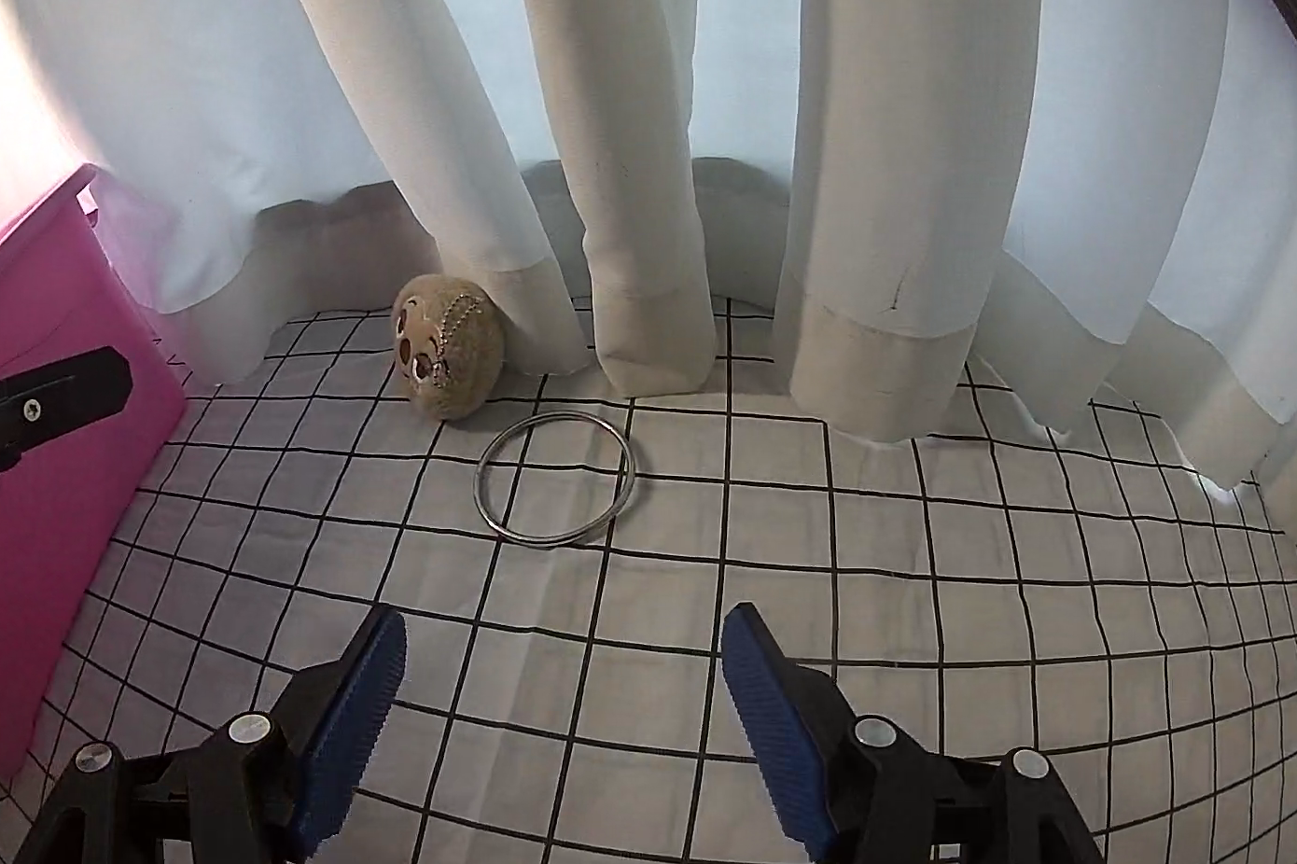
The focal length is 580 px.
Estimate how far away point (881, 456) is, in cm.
24.3
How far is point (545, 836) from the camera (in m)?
0.174
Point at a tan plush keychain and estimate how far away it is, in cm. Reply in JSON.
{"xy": [450, 355], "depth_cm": 25.3}
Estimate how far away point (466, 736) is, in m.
0.198
